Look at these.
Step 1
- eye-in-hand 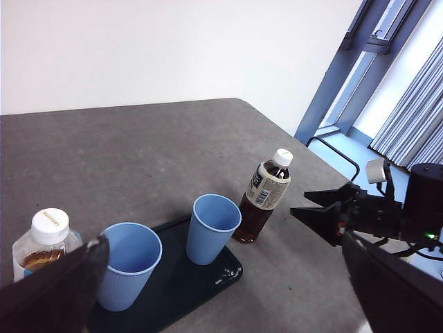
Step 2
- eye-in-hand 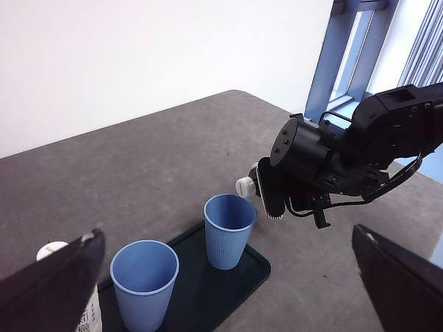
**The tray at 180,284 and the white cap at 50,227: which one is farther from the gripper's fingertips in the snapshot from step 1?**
the tray

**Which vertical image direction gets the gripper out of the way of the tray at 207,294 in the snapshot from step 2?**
up

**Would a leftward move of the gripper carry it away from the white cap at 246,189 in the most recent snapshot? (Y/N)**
Y

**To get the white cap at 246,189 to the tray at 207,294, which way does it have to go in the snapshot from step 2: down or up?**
down

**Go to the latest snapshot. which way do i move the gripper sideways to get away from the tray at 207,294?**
right

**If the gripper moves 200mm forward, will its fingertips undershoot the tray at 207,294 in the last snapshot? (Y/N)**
Y

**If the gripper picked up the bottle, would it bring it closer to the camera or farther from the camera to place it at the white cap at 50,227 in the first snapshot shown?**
closer

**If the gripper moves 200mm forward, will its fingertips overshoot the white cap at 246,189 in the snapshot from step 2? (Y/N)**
N

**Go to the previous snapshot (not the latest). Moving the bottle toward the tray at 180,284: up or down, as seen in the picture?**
down

